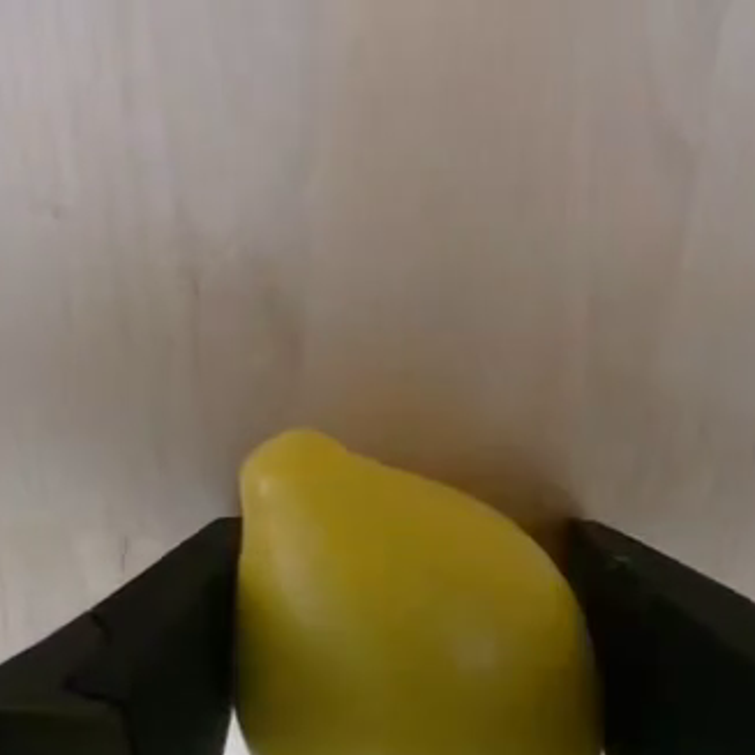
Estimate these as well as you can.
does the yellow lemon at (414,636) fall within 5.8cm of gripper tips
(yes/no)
yes
